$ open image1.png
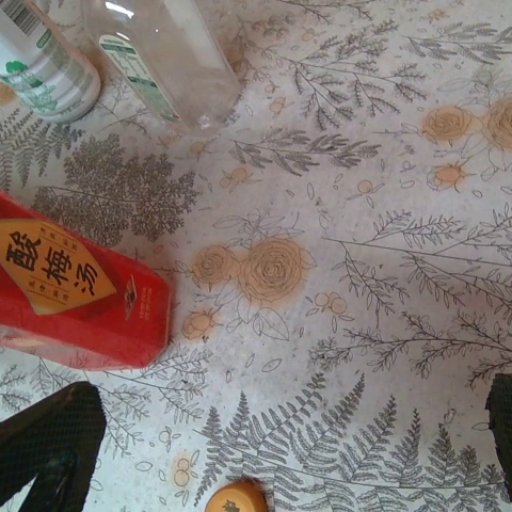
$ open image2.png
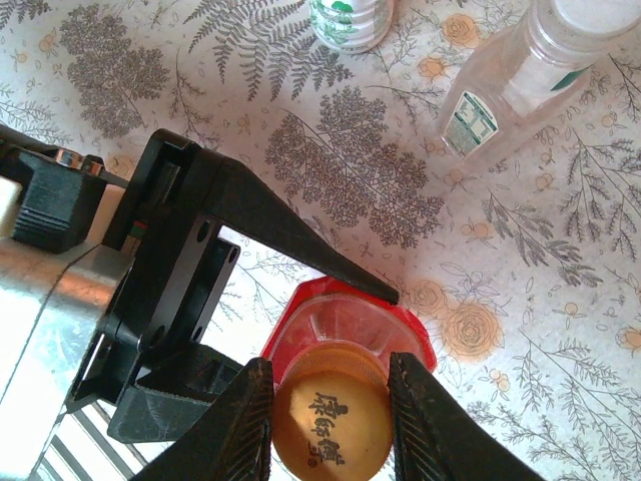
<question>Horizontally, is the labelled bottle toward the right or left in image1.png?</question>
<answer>Left.</answer>
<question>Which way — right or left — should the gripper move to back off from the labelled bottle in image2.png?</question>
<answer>Left.</answer>
